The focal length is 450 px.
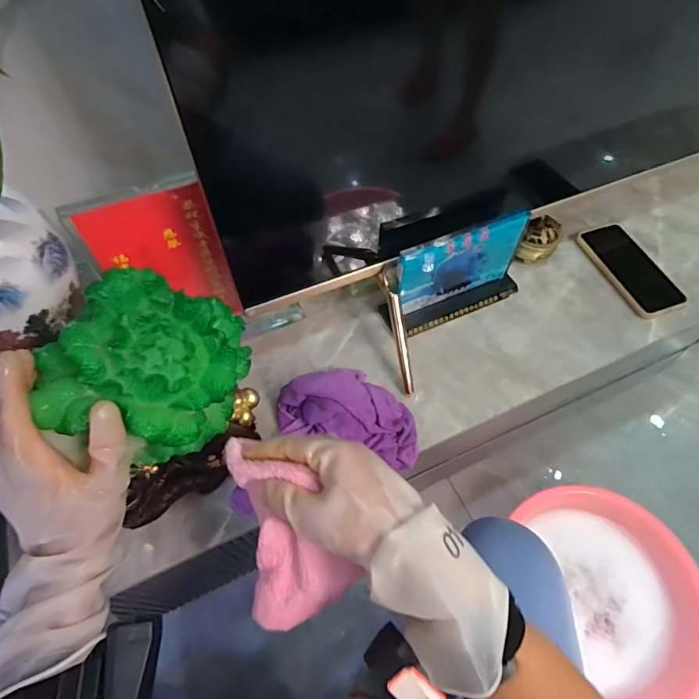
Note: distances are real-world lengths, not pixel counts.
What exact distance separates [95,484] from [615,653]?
0.812 metres

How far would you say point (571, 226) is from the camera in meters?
0.723

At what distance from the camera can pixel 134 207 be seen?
1.426 ft

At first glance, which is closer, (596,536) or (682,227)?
(682,227)

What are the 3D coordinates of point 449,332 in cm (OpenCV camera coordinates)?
(13.8, -2.3, 62.3)

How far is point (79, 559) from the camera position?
31.9cm

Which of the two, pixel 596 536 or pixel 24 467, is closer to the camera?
pixel 24 467

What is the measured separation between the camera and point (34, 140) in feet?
1.545

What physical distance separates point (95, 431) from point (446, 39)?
5.246ft

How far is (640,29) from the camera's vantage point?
1478mm

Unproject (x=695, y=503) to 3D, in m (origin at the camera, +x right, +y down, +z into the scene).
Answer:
(0.697, 0.309, 0.914)

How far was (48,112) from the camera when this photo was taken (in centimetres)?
46.1

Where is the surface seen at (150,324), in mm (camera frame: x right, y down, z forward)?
(-158, -20, 361)

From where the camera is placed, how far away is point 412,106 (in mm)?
1664

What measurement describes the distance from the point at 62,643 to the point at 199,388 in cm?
18.9

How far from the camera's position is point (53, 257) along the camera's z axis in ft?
1.342

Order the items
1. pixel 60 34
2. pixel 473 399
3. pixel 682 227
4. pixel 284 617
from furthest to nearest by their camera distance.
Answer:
pixel 682 227 > pixel 473 399 > pixel 60 34 > pixel 284 617

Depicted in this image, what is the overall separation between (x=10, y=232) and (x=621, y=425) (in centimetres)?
108.2

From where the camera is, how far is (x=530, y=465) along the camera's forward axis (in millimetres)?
917

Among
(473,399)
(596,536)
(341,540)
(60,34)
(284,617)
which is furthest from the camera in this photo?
(596,536)

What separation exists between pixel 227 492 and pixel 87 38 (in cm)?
47.8

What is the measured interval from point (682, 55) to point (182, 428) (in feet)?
5.891

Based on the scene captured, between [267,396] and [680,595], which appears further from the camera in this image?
[680,595]
